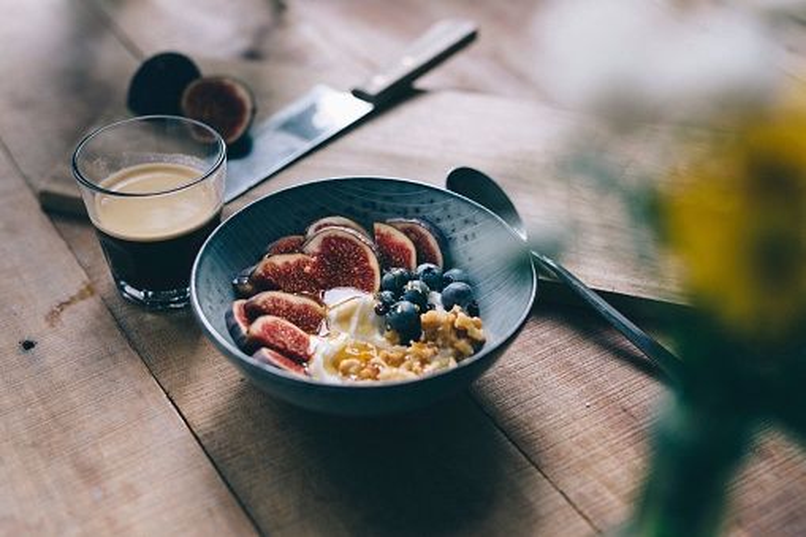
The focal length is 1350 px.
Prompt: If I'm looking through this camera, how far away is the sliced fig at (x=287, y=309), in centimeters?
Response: 61.4 centimeters

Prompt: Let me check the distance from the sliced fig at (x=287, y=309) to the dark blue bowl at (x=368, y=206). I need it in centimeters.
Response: 8.2 centimeters

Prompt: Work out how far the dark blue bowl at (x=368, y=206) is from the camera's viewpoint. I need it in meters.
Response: 0.669 meters

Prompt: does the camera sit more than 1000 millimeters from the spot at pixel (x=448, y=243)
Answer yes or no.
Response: No

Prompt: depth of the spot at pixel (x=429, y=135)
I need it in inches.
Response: 31.0 inches

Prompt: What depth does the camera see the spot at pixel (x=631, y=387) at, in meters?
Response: 0.614 meters

